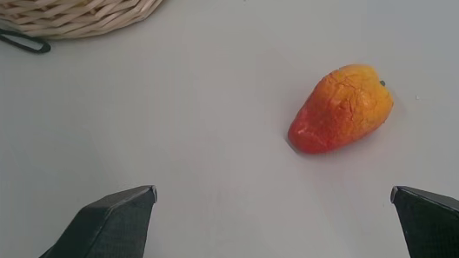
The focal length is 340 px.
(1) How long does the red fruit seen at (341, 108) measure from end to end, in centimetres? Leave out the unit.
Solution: 7.1
